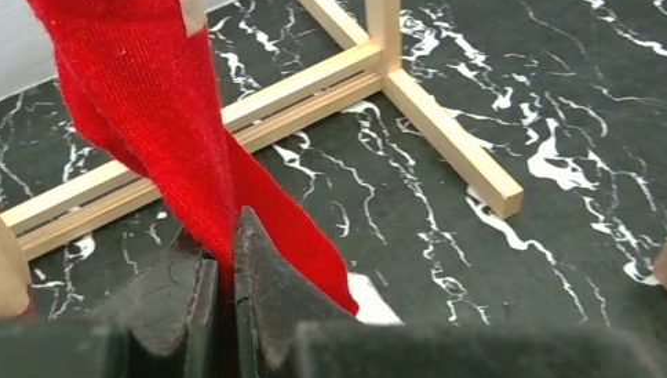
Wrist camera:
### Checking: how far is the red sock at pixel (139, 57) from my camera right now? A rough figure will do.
About 97 mm from the camera.

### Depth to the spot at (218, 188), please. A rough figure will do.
Somewhere near 115 mm.

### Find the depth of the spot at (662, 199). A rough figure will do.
Roughly 377 mm from the viewpoint.

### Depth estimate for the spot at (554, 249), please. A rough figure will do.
Roughly 364 mm.

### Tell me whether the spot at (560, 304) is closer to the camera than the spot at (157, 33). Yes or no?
no

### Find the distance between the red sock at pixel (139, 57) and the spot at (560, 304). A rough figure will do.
Roughly 303 mm.

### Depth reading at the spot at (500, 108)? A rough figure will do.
It's 429 mm away.

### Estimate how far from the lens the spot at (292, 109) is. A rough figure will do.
About 410 mm from the camera.

